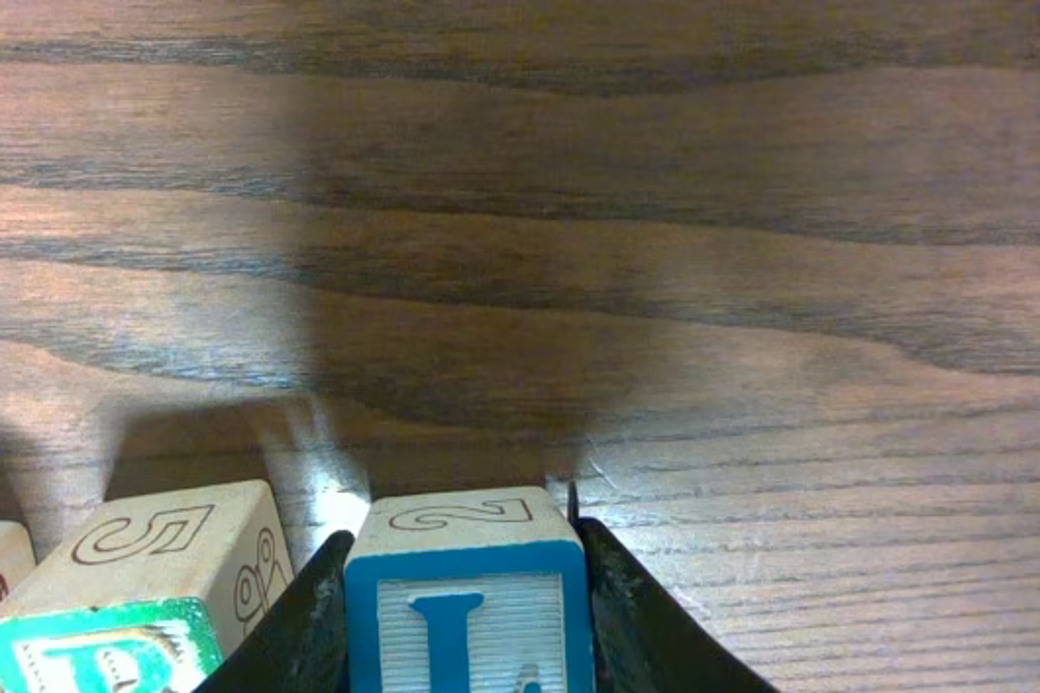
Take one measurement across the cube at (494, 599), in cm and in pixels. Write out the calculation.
True size ≈ 3.0 cm
Edges: (348, 609), (587, 594)
Size in pixels = √((587 - 348)² + (609 - 594)²) = 239 px
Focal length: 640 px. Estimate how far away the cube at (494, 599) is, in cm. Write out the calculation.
Depth = focal length · true size / size in pixels = 640 · 3.0 / 239 = 8.0 cm
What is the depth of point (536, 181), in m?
0.094
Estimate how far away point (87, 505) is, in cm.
10.8
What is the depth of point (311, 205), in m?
0.095
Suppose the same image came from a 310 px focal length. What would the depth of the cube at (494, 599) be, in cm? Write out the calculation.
Depth = focal length · true size / size in pixels = 310 · 3.0 / 239 = 3.9 cm
